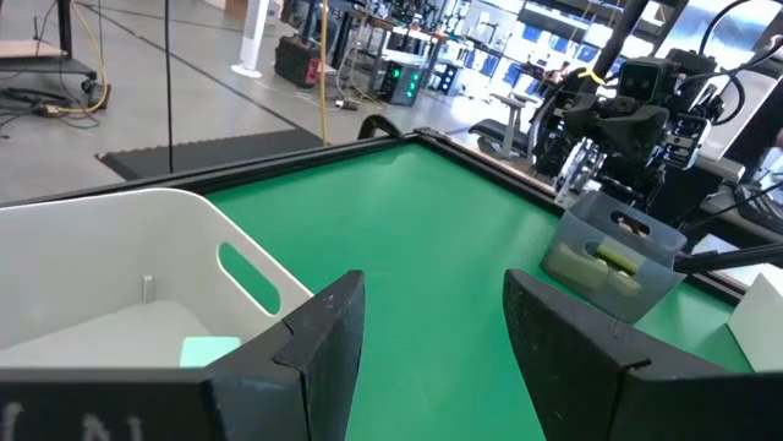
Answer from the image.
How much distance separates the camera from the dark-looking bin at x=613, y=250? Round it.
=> It's roughly 43cm from the lens.
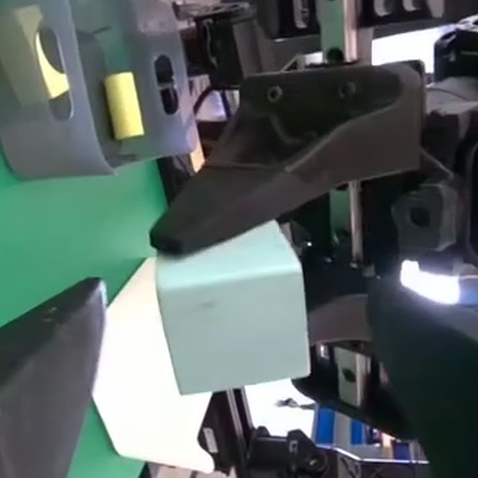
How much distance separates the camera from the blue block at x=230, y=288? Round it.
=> It's roughly 11cm from the lens.
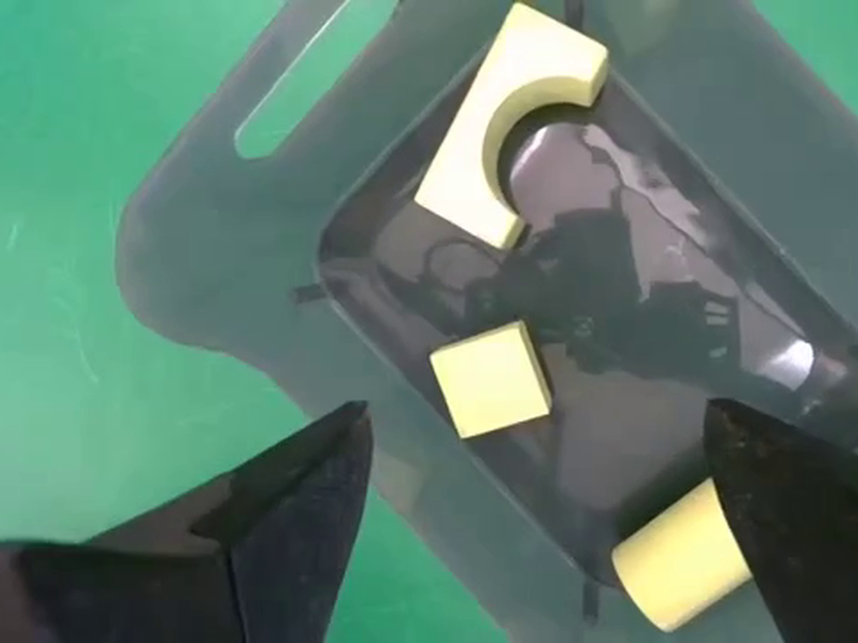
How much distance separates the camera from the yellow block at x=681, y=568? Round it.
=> It's roughly 17cm from the lens.
